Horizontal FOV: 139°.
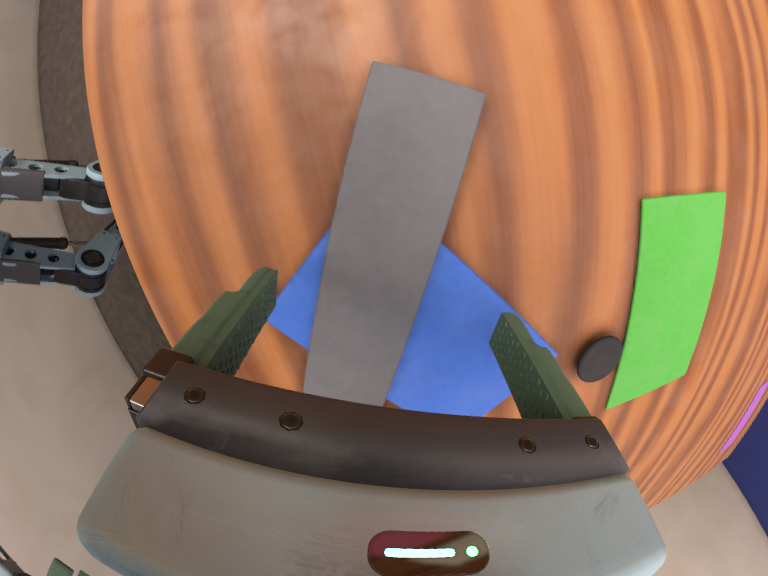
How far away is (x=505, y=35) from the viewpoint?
0.12 meters

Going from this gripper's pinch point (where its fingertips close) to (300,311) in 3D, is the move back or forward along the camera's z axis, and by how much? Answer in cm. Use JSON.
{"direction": "forward", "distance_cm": 3.8}

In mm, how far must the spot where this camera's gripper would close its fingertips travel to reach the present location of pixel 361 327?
45

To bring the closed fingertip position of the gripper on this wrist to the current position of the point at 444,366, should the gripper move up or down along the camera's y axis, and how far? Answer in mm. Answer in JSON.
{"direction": "down", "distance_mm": 43}

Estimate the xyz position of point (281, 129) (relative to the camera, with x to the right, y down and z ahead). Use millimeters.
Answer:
(-55, -85, 149)

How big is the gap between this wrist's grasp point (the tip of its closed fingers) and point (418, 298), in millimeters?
36

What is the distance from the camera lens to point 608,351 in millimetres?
195

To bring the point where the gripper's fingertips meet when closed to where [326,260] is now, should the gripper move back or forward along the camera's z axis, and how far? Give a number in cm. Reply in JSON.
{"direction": "forward", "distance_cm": 2.1}

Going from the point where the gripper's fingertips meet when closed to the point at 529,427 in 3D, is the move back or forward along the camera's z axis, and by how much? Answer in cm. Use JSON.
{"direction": "back", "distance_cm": 8.8}

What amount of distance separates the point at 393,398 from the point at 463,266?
10.9cm

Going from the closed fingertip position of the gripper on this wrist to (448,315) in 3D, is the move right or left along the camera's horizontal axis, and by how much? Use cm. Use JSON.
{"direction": "right", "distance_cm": 3.7}

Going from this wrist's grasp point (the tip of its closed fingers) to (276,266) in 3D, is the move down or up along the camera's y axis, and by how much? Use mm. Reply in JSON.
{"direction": "up", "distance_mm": 23}

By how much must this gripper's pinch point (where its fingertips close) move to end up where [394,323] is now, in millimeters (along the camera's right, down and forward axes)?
(3, 11, 38)

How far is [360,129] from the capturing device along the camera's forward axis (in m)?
0.14

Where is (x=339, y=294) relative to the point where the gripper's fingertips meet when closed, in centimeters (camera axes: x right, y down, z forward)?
(-2.9, -0.6, 3.0)

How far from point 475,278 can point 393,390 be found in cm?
9.9

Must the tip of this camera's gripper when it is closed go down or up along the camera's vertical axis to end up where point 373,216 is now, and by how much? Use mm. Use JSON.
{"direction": "up", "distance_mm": 48}

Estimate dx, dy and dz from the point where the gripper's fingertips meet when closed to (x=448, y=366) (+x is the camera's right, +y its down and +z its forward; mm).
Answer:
(41, 43, 56)

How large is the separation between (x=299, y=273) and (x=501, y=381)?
0.16m

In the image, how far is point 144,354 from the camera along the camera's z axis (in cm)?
119.3
